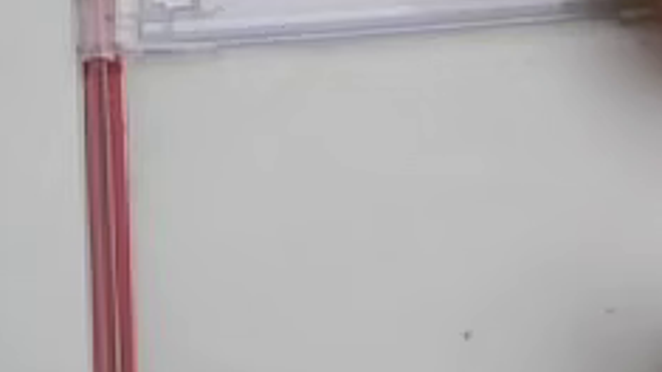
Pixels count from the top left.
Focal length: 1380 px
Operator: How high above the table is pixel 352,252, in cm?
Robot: 0.0 centimeters
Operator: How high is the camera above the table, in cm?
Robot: 33.1 centimeters
